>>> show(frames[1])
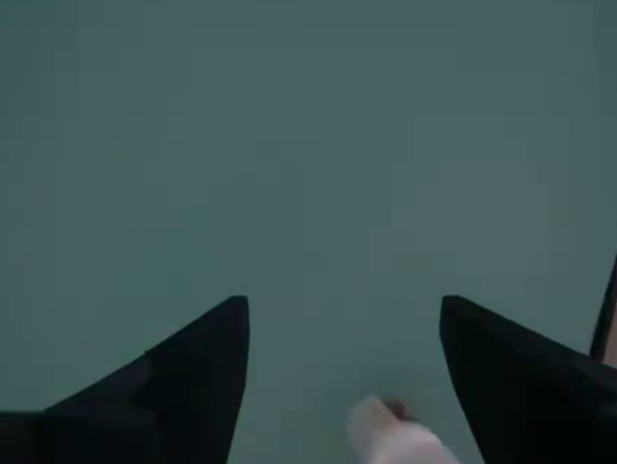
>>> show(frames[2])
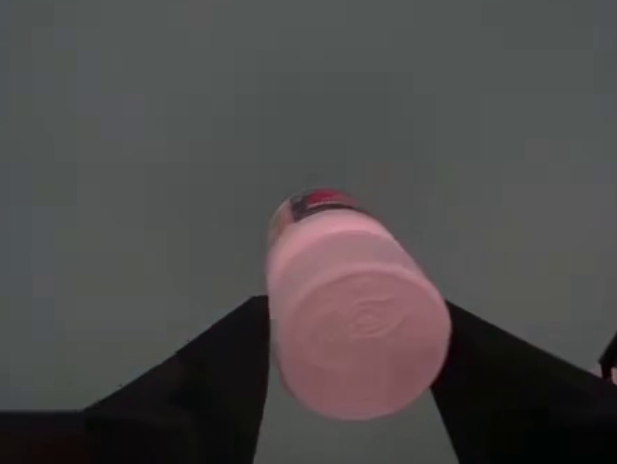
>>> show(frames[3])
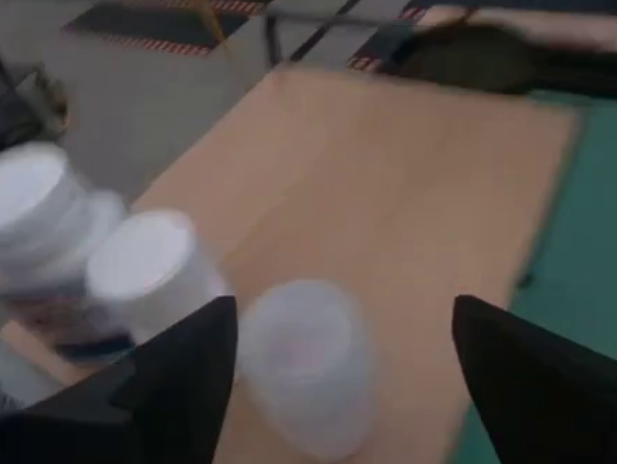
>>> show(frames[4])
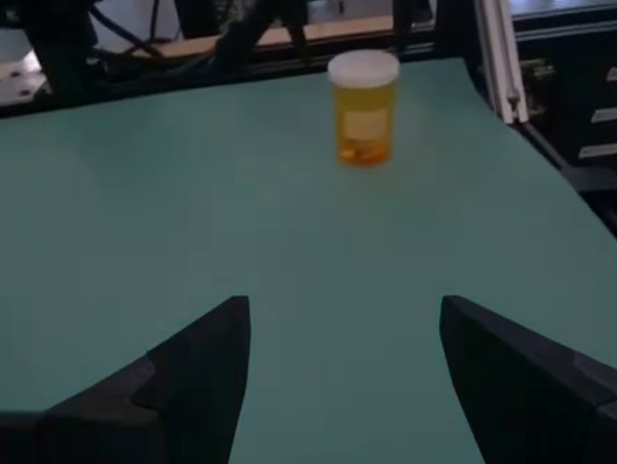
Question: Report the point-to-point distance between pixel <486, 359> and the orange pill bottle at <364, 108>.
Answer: 227 millimetres

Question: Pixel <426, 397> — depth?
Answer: 188 millimetres

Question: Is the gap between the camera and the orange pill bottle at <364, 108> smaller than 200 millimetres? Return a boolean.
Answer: false

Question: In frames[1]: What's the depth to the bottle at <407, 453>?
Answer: 193 millimetres

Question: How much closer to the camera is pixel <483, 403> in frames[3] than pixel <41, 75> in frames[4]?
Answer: 361 millimetres

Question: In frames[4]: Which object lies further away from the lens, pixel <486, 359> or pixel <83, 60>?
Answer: pixel <83, 60>

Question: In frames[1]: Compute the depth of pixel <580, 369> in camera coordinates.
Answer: 68 millimetres

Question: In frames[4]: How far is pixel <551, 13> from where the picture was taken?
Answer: 459 millimetres

